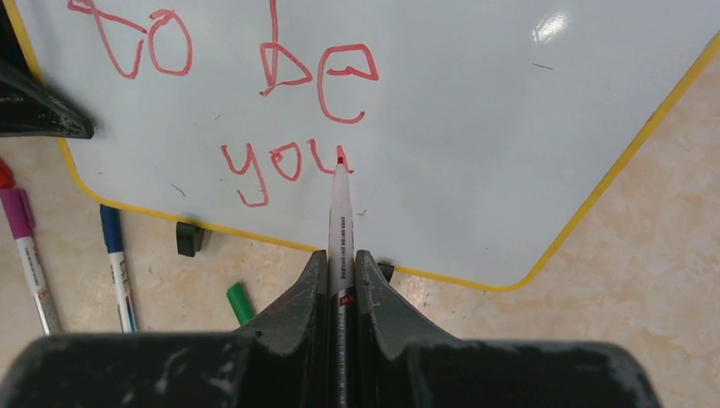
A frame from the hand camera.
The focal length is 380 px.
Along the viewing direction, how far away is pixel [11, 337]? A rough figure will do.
294mm.
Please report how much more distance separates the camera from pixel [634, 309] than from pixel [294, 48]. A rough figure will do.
139mm.
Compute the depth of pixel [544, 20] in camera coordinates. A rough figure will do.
175mm.
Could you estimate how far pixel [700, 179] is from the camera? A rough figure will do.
351mm.
